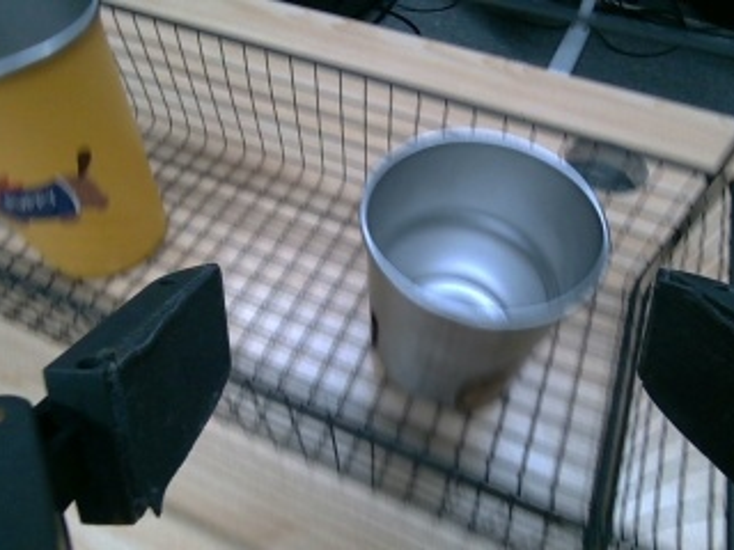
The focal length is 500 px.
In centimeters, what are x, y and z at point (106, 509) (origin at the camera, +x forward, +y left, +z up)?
(6.6, 3.3, -3.0)

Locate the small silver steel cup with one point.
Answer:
[485, 269]

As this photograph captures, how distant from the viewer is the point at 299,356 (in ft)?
0.729

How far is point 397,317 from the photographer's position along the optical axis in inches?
6.43

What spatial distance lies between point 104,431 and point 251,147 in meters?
0.260

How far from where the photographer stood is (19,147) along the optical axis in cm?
17.7

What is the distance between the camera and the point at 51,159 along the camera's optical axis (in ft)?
0.610

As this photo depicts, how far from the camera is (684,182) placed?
11.22 inches

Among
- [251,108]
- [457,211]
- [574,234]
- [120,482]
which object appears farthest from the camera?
[251,108]

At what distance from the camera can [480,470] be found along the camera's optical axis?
0.630ft

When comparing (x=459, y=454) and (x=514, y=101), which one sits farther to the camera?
(x=514, y=101)

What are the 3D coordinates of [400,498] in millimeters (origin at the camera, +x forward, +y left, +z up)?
(188, -13, -84)

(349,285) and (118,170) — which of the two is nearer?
(118,170)

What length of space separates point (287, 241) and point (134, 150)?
0.080 metres

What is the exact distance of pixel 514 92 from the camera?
1.101 ft

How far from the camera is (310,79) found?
347 mm

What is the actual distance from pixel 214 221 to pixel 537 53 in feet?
4.979

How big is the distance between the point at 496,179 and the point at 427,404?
96mm
